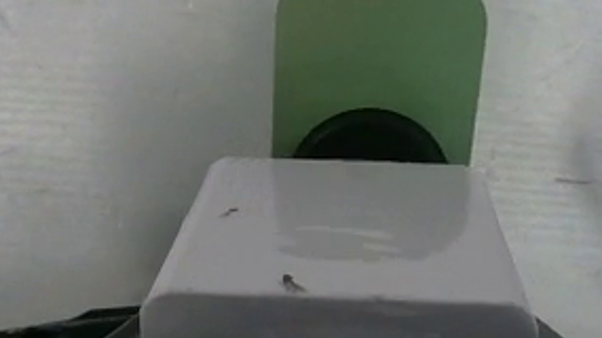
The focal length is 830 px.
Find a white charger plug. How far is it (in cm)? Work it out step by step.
Location: (336, 315)
Edges: (142, 306), (533, 318)
Apparent span = sqrt((533 - 142)^2 + (318 - 306)^2) = 391 px
Real span ≈ 5.4 cm
Depth = focal length * real span / apparent span = 830 * 5.4 / 391 = 11.5 cm
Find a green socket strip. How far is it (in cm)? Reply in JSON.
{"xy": [379, 34], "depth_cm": 17.9}
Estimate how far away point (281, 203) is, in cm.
14.4
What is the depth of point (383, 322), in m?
0.12
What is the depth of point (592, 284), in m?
0.24
